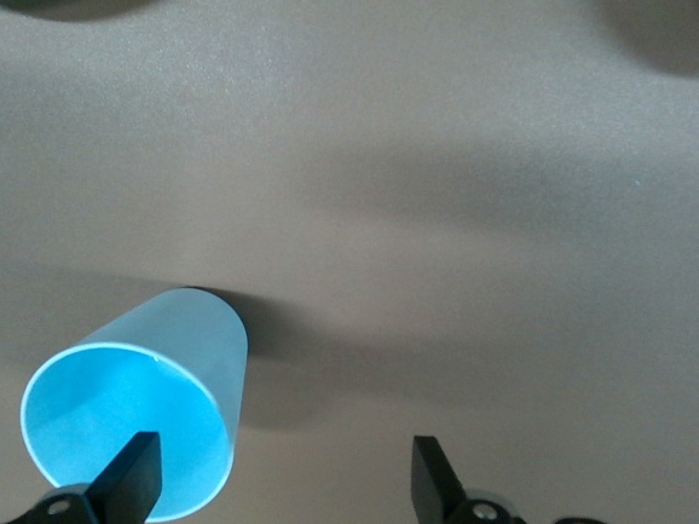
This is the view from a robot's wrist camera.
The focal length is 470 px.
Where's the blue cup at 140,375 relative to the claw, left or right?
left
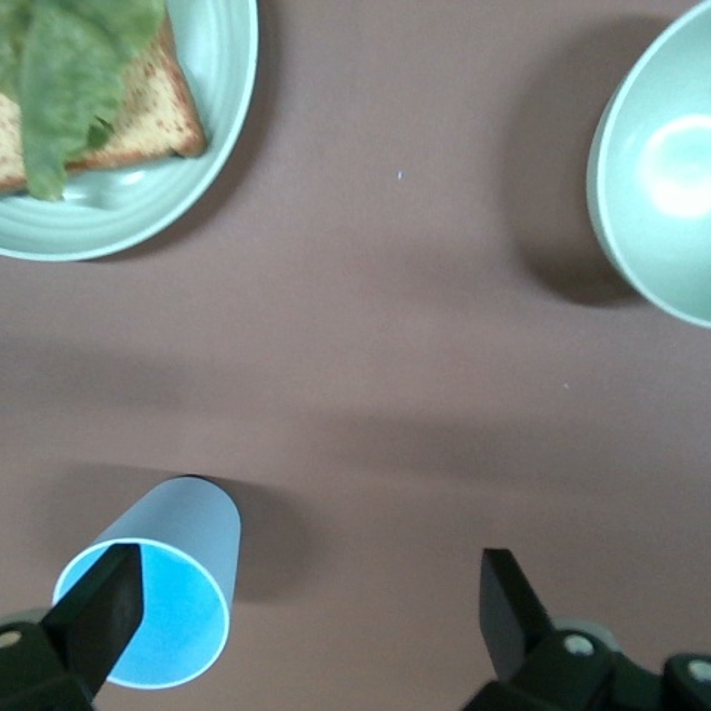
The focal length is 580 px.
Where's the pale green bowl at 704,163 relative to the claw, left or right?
right
